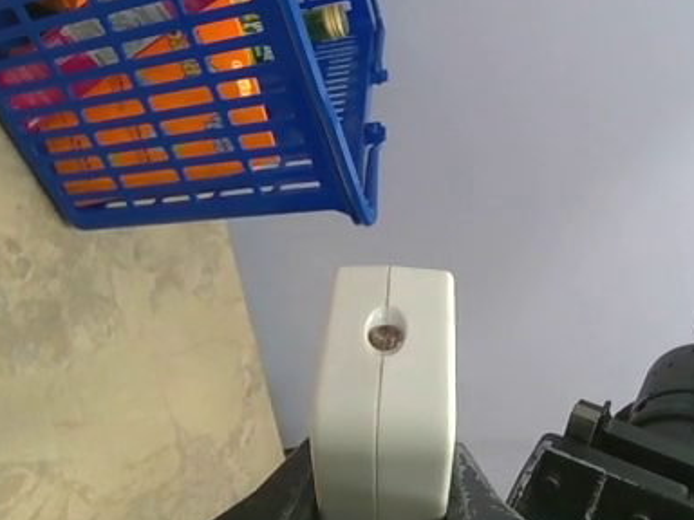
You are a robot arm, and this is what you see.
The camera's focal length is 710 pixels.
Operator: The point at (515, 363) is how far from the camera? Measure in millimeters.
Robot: 773 millimetres
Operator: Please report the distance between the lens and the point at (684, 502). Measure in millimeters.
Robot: 197 millimetres
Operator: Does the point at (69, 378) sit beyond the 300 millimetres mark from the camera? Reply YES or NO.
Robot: YES
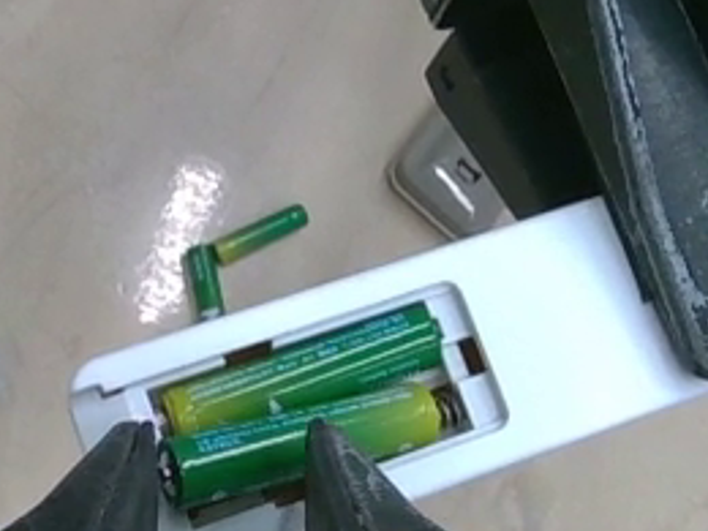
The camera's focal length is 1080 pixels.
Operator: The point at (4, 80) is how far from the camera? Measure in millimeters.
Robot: 410 millimetres
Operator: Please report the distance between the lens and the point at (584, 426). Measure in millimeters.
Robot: 164 millimetres
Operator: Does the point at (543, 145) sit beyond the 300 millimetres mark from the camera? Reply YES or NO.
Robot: NO
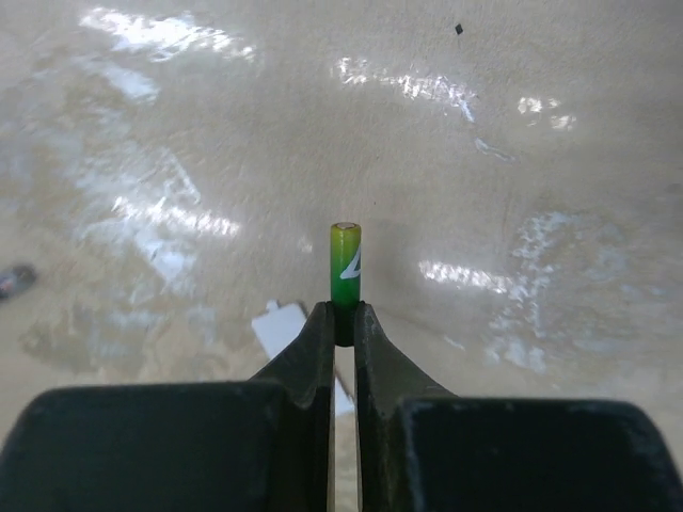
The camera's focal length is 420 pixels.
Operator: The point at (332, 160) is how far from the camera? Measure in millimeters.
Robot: 166 millimetres
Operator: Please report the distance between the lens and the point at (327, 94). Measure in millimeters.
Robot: 159 millimetres
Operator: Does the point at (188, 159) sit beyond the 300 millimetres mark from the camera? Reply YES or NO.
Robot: NO
